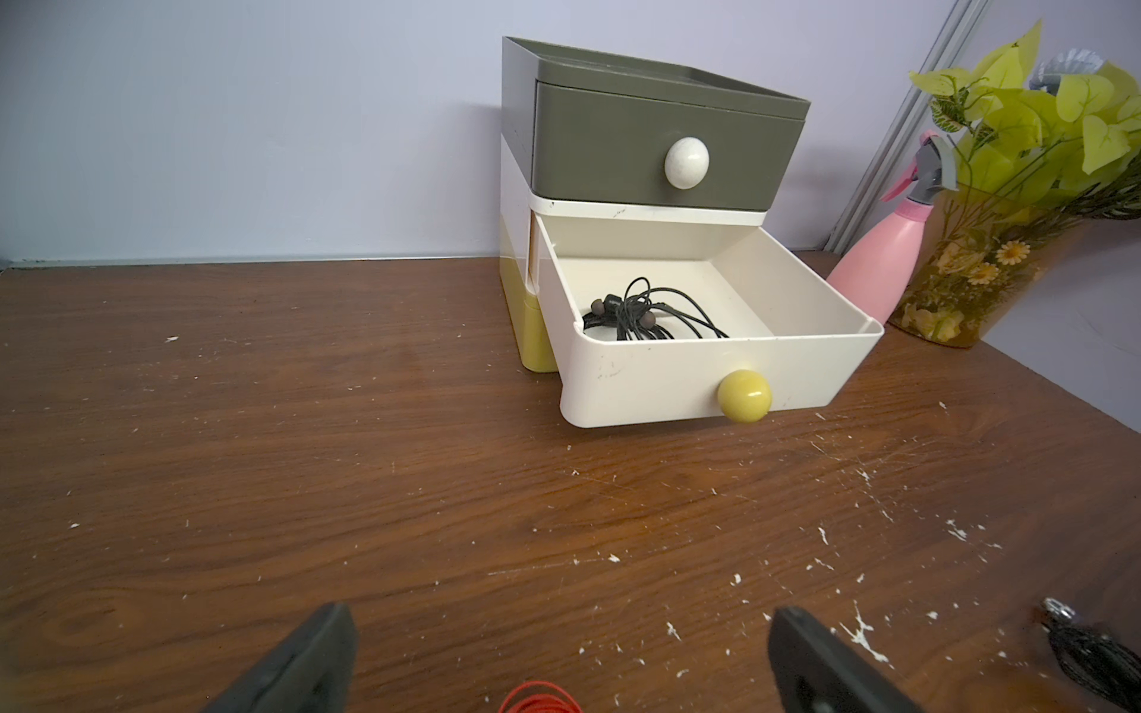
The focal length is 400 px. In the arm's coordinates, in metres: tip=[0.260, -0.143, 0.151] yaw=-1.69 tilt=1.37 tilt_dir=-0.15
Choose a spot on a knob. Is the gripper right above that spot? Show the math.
Knob: pixel (687, 159)
Going straight down, the gripper lands: below the picture
Error right in the picture ≈ 0.070 m
Error up in the picture ≈ 0.252 m
Picture right, in the arm's axes = (cos(yaw), sin(yaw)) = (cos(-1.69), sin(-1.69)) = (-0.119, -0.993)
Picture up, in the arm's axes = (-sin(yaw), cos(yaw)) = (0.993, -0.119)
Move = error right × picture right + error up × picture up = 0.070 × (-0.119, -0.993) + 0.252 × (0.993, -0.119) = (0.242, -0.099) m
Target = tip + move = (0.260, -0.143) + (0.242, -0.099) = (0.502, -0.242) m
Length of the move = √(0.242² + (-0.099)²) = 0.261 m
Lined up (within 0.02 m)? 0.261 ≥ 0.02, so no
